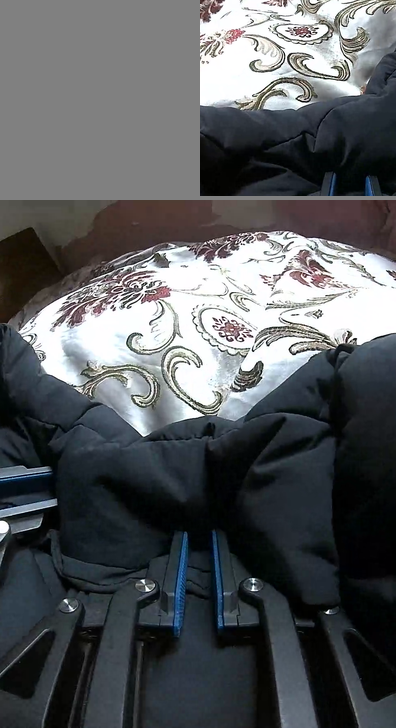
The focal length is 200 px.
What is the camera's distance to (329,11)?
23.4 cm

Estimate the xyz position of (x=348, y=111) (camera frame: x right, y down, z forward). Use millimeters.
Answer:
(30, 8, 113)

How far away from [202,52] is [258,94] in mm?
118

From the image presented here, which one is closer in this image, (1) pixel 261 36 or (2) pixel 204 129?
(2) pixel 204 129

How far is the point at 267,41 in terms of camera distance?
0.214 meters

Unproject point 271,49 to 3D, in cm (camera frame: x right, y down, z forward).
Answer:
(-3.0, -5.1, 20.4)

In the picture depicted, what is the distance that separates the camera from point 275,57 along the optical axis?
196mm

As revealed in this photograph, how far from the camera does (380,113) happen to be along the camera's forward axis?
0.340 ft

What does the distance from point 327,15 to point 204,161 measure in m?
0.208

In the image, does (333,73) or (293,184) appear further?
(333,73)

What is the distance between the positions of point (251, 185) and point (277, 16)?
24.9cm

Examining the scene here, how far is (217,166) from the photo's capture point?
0.108m

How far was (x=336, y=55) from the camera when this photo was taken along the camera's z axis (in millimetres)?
198

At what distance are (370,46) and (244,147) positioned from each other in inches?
5.75

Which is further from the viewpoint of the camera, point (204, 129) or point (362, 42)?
point (362, 42)

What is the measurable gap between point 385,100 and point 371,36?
0.323 feet

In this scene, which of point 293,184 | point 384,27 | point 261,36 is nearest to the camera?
point 293,184

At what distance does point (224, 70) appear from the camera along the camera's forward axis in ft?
0.615

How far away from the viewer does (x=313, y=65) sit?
19.3cm

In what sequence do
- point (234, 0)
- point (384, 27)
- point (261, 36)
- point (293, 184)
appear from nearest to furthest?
point (293, 184) → point (384, 27) → point (261, 36) → point (234, 0)

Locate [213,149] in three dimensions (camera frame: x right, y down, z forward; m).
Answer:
(-0.051, 0.028, 0.107)

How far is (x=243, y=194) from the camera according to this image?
104mm

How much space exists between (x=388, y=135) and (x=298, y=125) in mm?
53
